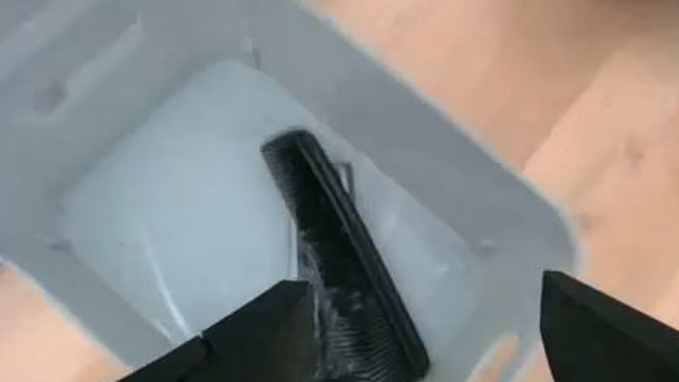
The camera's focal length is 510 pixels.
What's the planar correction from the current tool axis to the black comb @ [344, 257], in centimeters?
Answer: 2.5 cm to the left / 4.5 cm down
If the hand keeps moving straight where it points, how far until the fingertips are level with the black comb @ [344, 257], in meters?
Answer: around 0.107 m
